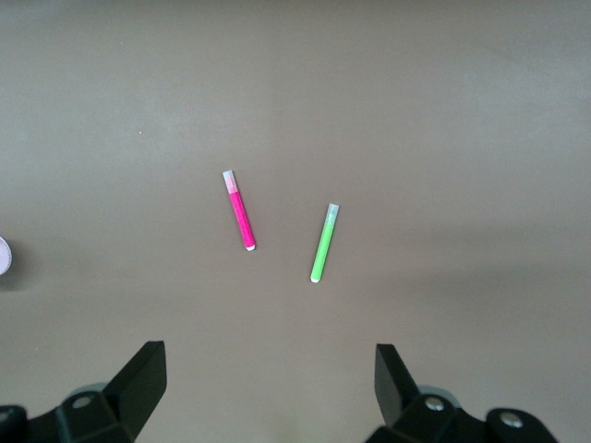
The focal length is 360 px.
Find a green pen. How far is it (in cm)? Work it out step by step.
Position in the image: (333, 208)
Opposite edges: (314, 281), (334, 204)
Size in the image = sqrt((334 - 314)^2 + (281 - 204)^2) = 80 px
True size ≈ 13.0 cm
Distance from the camera = focal length * true size / size in the image = 360 * 13.0 / 80 = 58.5 cm
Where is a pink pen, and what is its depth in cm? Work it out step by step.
Position in the image: (228, 175)
Opposite edges: (227, 170), (251, 250)
Size in the image = sqrt((251 - 227)^2 + (250 - 170)^2) = 84 px
True size ≈ 13.3 cm
Distance from the camera = focal length * true size / size in the image = 360 * 13.3 / 84 = 57.0 cm
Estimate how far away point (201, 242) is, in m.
0.593
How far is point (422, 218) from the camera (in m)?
0.568
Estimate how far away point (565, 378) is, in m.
0.601
